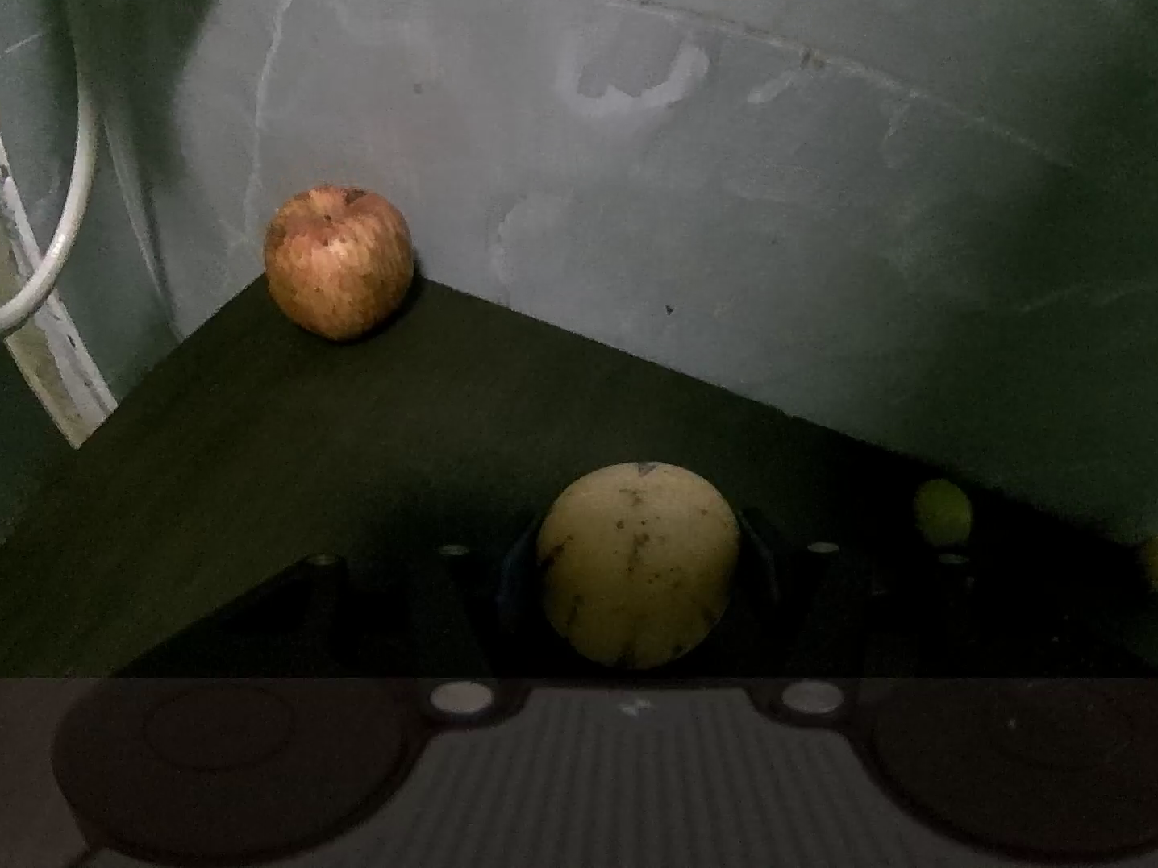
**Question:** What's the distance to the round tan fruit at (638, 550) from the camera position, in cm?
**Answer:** approx. 12.4 centimeters

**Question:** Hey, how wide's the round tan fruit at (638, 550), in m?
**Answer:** approx. 0.045 meters

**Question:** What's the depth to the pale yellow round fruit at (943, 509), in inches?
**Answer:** approx. 7.8 inches

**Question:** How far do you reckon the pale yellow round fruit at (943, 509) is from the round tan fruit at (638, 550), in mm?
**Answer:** approx. 135 millimeters

